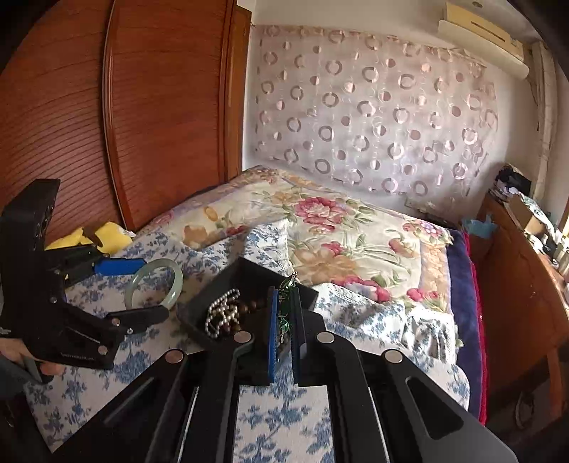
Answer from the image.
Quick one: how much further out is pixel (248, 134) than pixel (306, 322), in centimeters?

203.2 cm

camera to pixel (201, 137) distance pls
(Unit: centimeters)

105.8 cm

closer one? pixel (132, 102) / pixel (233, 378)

pixel (233, 378)

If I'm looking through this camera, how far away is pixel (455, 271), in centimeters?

79.5 cm

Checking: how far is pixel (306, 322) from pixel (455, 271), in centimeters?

107.3 cm

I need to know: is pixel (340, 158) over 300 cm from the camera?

no

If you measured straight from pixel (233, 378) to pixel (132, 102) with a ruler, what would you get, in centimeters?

100.5 cm

